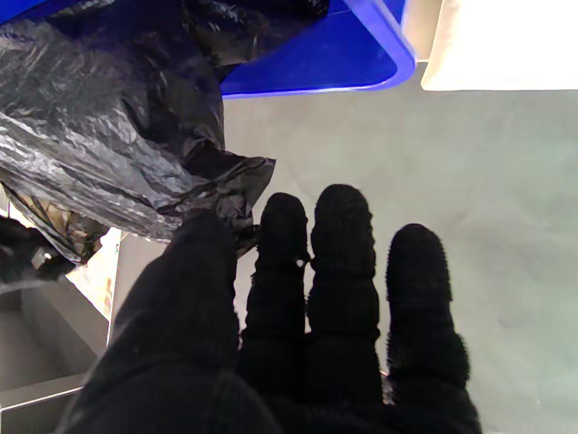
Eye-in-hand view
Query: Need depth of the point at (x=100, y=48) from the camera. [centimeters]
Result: 11.3cm.
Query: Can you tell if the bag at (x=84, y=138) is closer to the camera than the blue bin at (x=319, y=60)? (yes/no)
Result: Yes.
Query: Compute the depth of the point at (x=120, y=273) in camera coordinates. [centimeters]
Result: 100.5cm.
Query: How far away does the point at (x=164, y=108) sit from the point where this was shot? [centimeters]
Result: 11.5cm.
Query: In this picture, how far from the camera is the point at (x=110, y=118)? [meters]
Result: 0.109m.
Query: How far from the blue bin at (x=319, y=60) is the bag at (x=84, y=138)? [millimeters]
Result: 179mm.
